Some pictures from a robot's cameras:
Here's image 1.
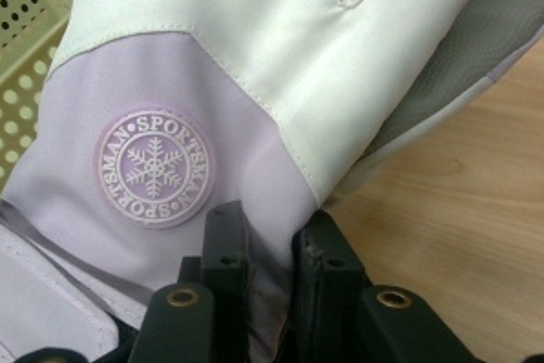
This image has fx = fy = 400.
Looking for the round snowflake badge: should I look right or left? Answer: Left
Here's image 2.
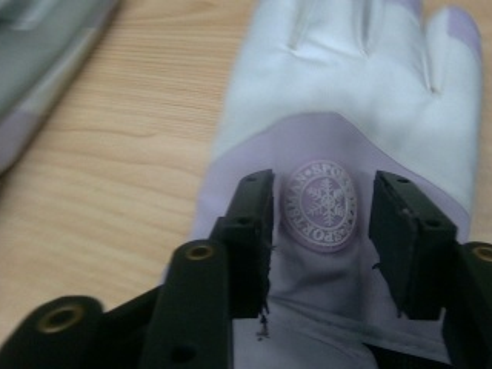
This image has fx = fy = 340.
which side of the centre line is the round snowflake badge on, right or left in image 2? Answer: Right
